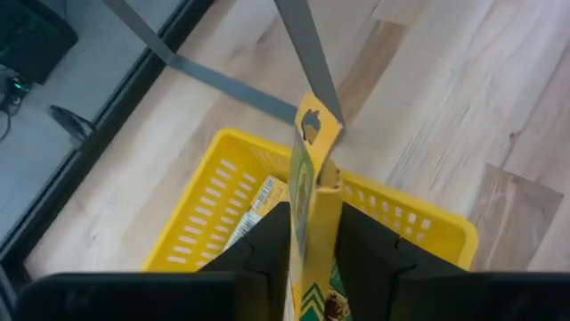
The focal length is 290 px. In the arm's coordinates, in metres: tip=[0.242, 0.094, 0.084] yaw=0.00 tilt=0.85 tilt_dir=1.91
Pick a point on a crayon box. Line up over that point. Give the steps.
Crayon box: pixel (312, 191)
Going straight down, the gripper lands at: (313, 213)
Gap right in the image ~ 0.009 m
Gap up in the image ~ -0.003 m
Image right, in the arm's axes = (cos(yaw), sin(yaw)) = (cos(0.00), sin(0.00)) = (1.000, 0.000)
Image up, in the arm's axes = (-sin(yaw), cos(yaw)) = (0.000, 1.000)
Move = gap right * image right + gap up * image up = 0.009 * (1.000, 0.000) + (-0.003) * (0.000, 1.000) = (0.009, -0.003) m
New position = tip + move = (0.242, 0.094) + (0.009, -0.003) = (0.251, 0.091) m
Distance to move = sqrt(0.009**2 + (-0.003)**2) = 0.009 m
Lined up before the move (within 0.02 m)? 0.009 < 0.02, so yes
